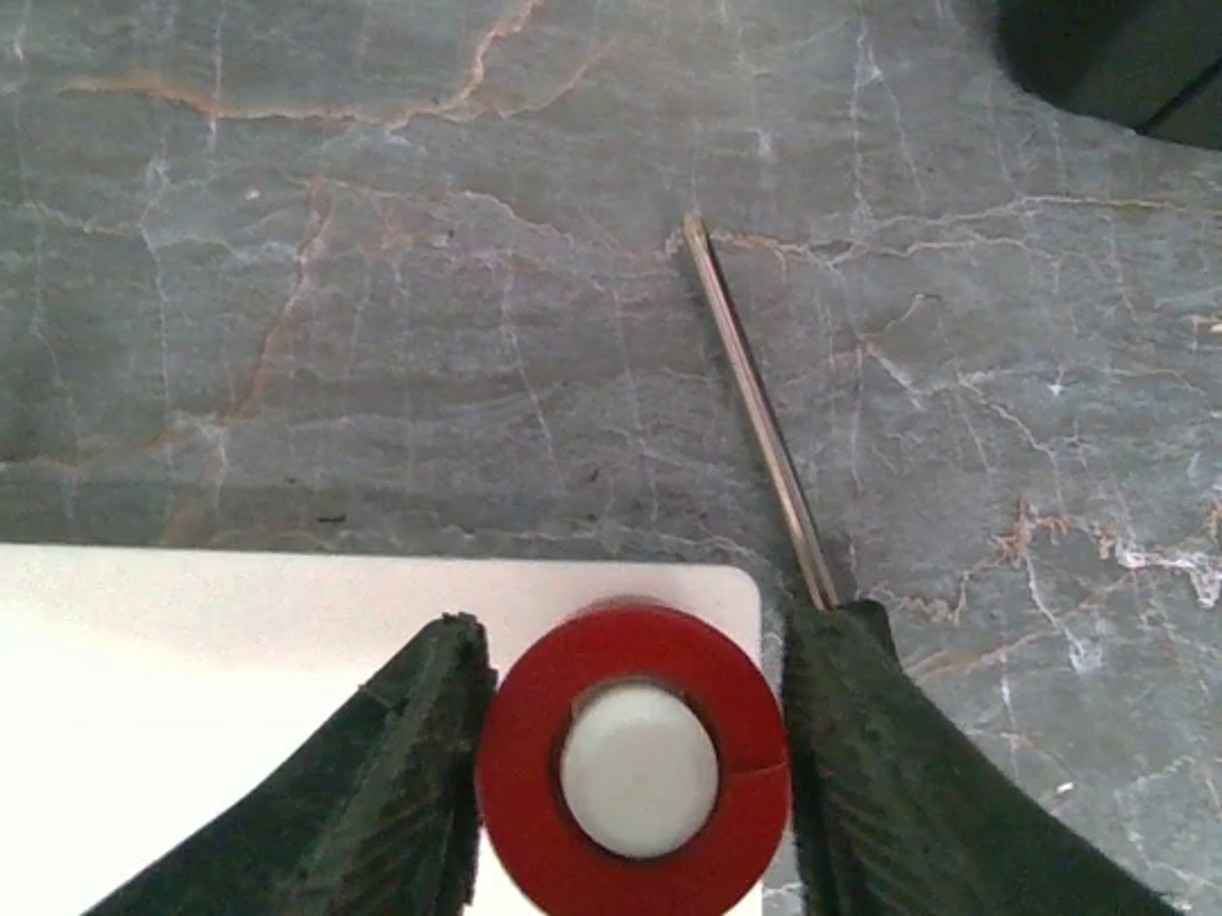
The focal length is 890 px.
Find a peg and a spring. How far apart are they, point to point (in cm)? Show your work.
Peg: pixel (635, 772), depth: about 7.4 cm
Spring: pixel (518, 767), depth: about 7.5 cm
Difference across the image: about 1.0 cm
Depth difference = 7.5 - 7.4 = 0.1 cm
Straight-line distance = sqrt(difference across the image^2 + depth difference^2) = sqrt(1.0^2 + 0.1^2) = 1.0 cm
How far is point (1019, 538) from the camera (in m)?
0.15
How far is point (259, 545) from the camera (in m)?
0.15
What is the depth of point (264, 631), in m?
0.14
